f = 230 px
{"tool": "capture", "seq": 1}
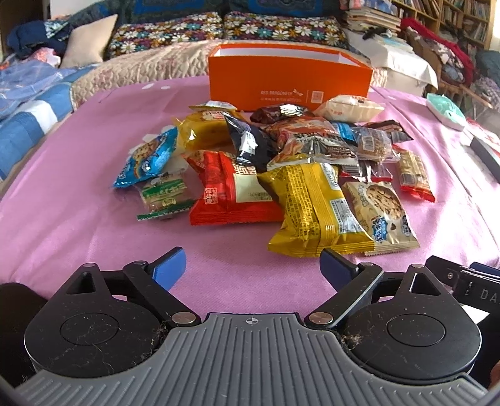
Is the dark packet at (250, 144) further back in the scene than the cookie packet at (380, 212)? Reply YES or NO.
YES
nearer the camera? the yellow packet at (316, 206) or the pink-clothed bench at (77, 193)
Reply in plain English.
Looks like the yellow packet.
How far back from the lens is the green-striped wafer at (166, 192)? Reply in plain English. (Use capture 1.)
About 22.7 cm from the camera.
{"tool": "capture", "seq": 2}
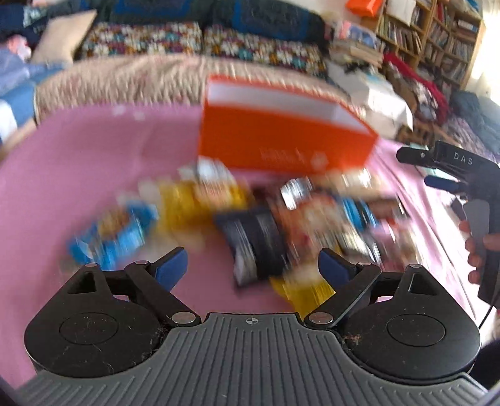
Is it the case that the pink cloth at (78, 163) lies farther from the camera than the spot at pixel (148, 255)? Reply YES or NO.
YES
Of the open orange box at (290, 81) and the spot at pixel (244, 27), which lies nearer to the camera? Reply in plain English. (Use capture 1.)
It looks like the open orange box at (290, 81) is nearer.
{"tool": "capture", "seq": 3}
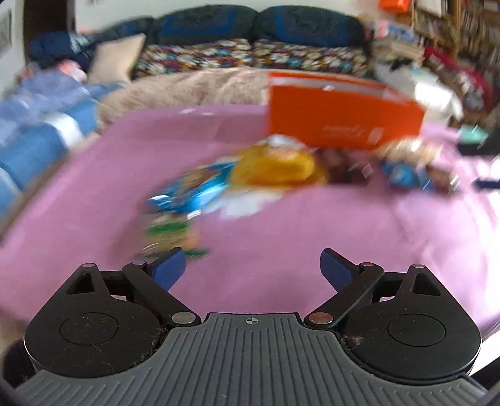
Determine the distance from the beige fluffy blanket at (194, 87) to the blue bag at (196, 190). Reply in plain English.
~77.9 cm
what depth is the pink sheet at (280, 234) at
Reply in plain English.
Depth: 22.7 cm.
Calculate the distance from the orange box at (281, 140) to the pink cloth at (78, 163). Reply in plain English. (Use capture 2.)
Roughly 32.2 cm in a straight line.
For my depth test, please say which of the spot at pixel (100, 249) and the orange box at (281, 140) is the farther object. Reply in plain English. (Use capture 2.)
The orange box at (281, 140).
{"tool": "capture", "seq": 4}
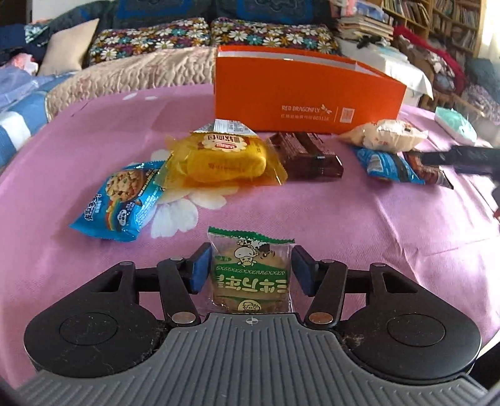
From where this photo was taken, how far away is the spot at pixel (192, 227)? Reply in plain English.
I'd say 18.8 cm.
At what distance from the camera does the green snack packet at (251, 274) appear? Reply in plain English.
About 13.1 cm from the camera.
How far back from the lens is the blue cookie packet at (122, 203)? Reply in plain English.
Maybe 17.1 cm.
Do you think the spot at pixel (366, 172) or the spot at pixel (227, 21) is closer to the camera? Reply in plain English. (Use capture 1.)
The spot at pixel (366, 172) is closer.
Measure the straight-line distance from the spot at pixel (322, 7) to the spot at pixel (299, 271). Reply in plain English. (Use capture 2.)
The distance is about 204.6 cm.
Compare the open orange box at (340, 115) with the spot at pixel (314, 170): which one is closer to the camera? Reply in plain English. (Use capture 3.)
The closer one is the spot at pixel (314, 170).
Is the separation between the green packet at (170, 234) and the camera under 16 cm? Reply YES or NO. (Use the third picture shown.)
NO
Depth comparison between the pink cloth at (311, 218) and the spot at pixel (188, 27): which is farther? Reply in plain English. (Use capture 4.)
The spot at pixel (188, 27) is the more distant one.
